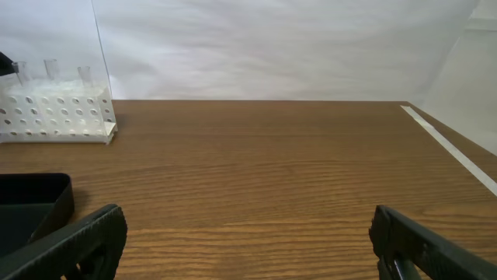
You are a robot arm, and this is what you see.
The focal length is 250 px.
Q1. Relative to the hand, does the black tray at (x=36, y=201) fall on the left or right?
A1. left

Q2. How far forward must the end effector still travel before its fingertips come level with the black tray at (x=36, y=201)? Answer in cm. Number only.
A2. 13.2

